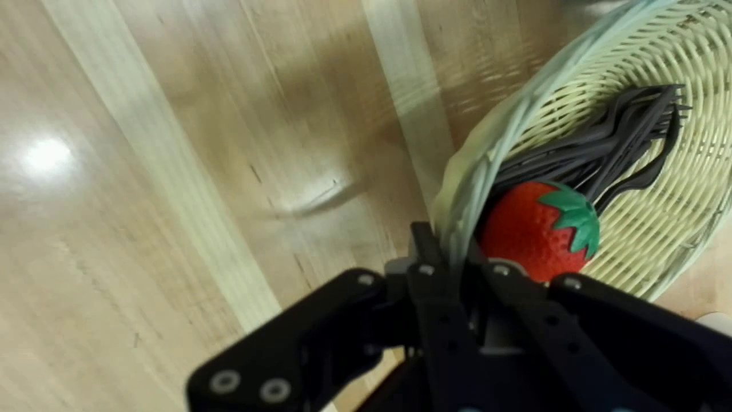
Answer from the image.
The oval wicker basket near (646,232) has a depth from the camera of 24 cm.
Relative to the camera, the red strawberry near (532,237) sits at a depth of 19 cm.
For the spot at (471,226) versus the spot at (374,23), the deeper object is the spot at (374,23).
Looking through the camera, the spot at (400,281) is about 13 cm away.
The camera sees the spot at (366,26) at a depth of 21 cm.
